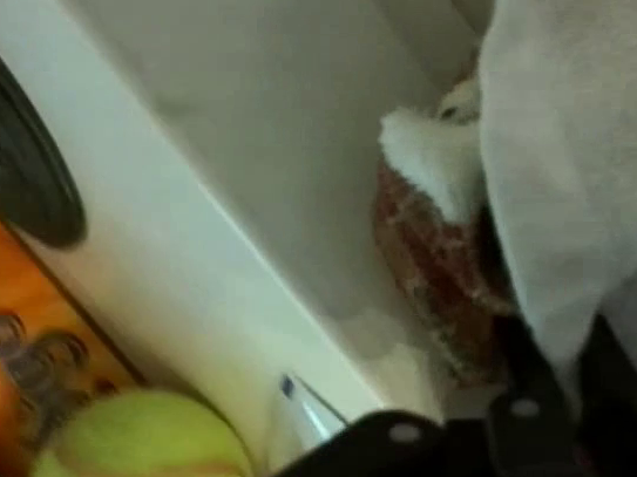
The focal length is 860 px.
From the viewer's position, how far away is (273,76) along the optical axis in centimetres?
18.4

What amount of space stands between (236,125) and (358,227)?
0.03 m

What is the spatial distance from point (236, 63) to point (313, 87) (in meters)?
0.02

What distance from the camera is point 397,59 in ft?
0.65

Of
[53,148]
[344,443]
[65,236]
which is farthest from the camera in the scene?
[65,236]

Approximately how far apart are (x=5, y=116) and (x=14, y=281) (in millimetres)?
89

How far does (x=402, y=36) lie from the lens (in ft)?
0.66

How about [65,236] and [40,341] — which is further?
[40,341]

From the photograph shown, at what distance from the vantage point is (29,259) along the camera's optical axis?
0.29 metres

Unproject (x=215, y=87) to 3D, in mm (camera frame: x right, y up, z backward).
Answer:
(-21, 31, -179)

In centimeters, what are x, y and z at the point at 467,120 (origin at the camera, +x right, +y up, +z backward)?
(2.4, 1.9, -13.8)

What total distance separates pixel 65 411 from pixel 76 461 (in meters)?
0.06

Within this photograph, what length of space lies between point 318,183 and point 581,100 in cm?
7.1

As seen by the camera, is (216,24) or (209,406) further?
(209,406)

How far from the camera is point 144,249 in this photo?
0.730ft

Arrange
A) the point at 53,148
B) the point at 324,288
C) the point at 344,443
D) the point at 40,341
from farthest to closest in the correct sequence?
the point at 40,341 → the point at 53,148 → the point at 324,288 → the point at 344,443

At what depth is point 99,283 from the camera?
0.27 meters

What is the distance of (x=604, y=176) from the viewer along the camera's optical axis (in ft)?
0.41

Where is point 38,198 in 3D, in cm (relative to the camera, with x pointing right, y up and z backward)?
(-7.4, 1.0, -23.7)

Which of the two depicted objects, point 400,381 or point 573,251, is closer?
point 573,251

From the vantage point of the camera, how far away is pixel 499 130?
12.9 centimetres

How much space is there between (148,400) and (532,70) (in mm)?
165

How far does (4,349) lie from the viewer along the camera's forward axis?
287mm
